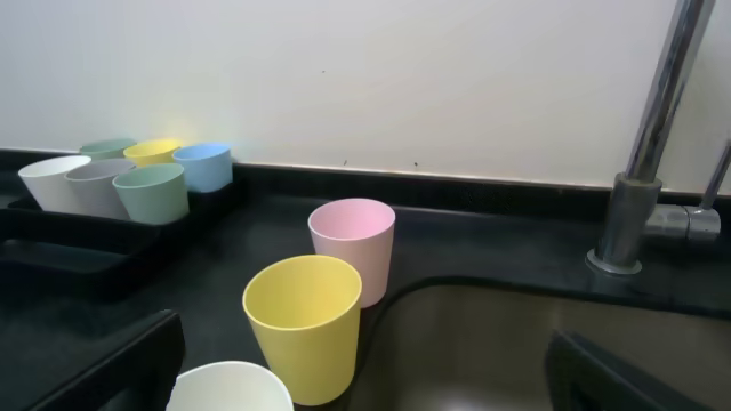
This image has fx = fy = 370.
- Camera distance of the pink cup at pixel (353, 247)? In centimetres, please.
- 31.3 centimeters
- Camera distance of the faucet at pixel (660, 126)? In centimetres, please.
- 33.7 centimeters
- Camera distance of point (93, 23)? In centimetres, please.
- 54.1 centimeters
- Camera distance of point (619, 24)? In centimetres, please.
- 40.0 centimeters
